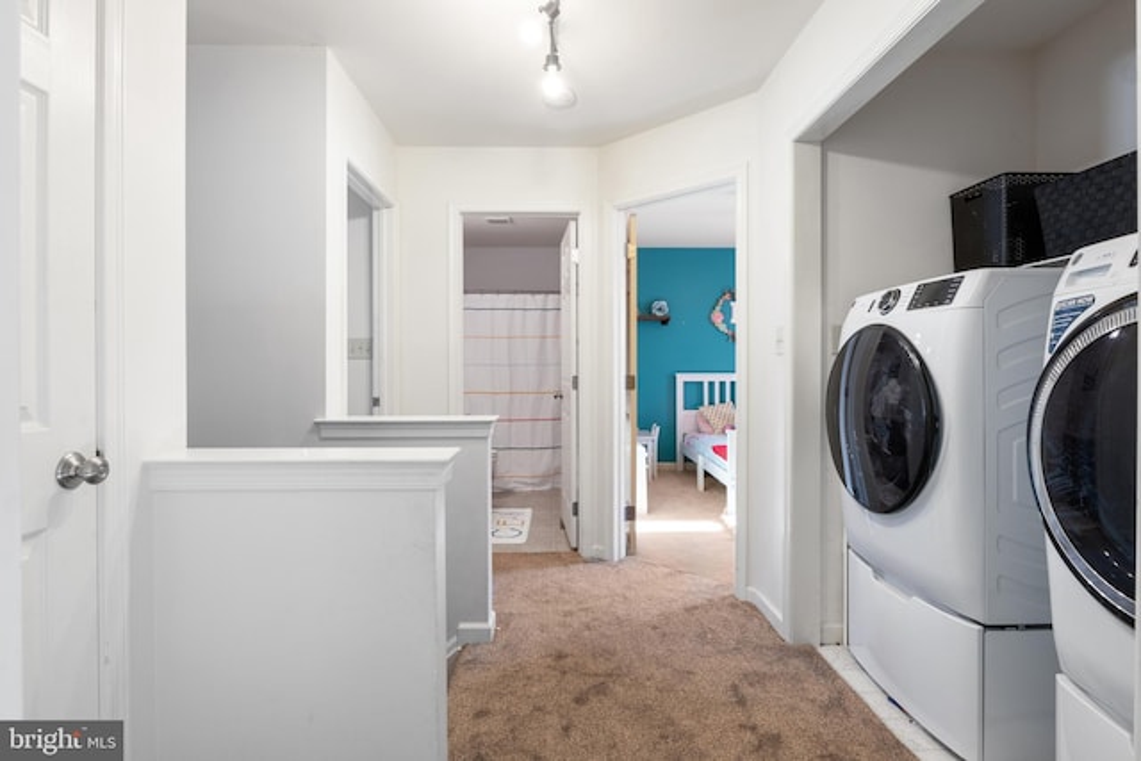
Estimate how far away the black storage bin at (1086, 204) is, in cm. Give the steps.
Opposite edges: (1039, 221), (1137, 188)
Actual span ≈ 28.1 cm
Span in the image = √((1137 - 1039)² + (221 - 188)²) = 103 px
Focal length ≈ 600 px
Depth = focal length · actual span / span in the image = 600 · 28.1 / 103 = 163.7 cm
